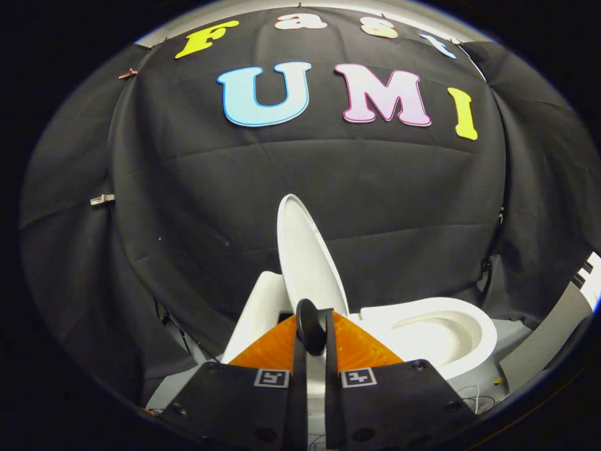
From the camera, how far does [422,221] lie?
28.71 inches

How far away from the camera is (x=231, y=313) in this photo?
81.3 cm

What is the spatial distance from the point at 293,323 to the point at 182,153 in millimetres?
712

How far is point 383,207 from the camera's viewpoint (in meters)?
0.703

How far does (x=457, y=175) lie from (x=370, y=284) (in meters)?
0.674

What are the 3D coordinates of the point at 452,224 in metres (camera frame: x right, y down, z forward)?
(0.677, -0.013, 0.740)

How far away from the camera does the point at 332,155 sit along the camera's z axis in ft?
2.101

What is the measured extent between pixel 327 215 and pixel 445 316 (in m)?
0.583

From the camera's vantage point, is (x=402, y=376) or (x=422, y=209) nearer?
(x=402, y=376)

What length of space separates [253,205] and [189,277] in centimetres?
44.6

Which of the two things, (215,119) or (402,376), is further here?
(215,119)

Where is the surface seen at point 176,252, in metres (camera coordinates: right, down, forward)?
(-0.490, 0.113, 0.699)

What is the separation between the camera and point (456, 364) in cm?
29.0

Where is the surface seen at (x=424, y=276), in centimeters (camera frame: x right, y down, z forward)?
(58.4, 27.5, 81.6)

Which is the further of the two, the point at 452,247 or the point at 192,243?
the point at 452,247

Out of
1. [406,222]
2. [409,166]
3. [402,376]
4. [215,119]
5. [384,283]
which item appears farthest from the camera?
[384,283]

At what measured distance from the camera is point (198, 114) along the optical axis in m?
0.545

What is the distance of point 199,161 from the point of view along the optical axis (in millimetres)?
601

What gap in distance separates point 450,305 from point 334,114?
0.828 metres

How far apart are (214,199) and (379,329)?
68.9 cm

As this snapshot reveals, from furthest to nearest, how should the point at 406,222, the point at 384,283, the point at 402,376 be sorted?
the point at 384,283 > the point at 406,222 > the point at 402,376

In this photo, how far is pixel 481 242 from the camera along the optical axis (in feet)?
2.580

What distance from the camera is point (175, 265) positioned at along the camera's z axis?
71.7 centimetres
